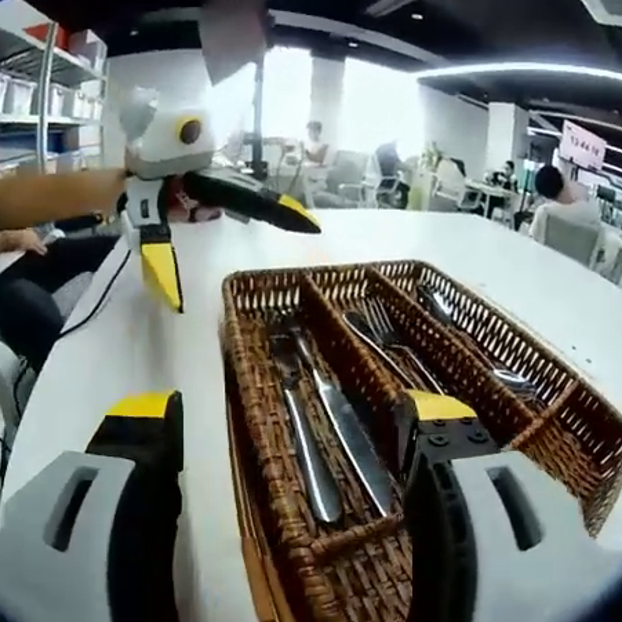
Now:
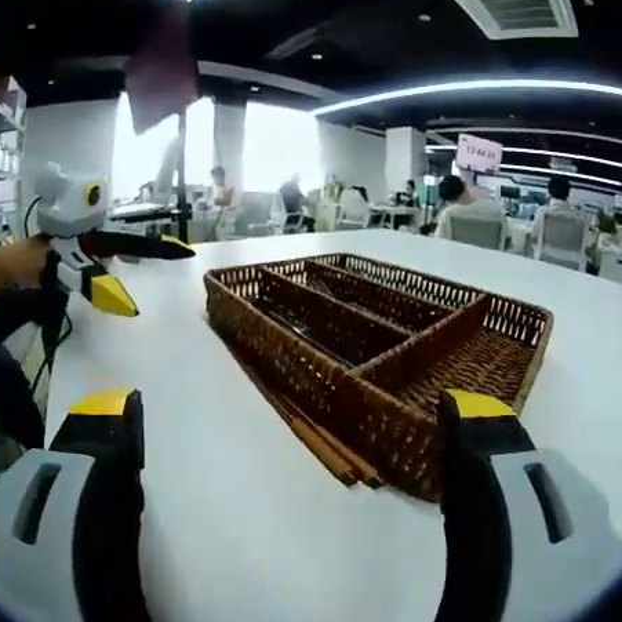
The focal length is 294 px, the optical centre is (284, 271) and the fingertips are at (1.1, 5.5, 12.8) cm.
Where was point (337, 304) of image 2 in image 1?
[376, 350]
